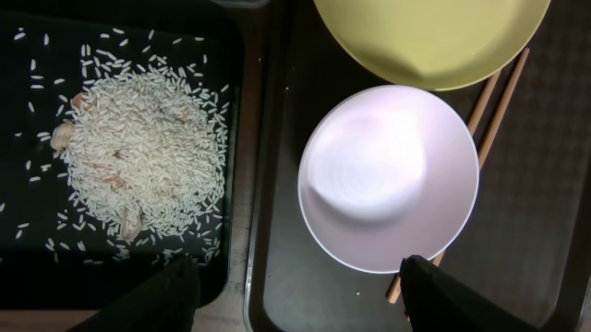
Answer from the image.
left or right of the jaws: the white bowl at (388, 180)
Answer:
right
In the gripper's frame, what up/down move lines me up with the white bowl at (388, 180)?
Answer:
1.6 in down
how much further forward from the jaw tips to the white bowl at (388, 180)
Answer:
about 5.3 in
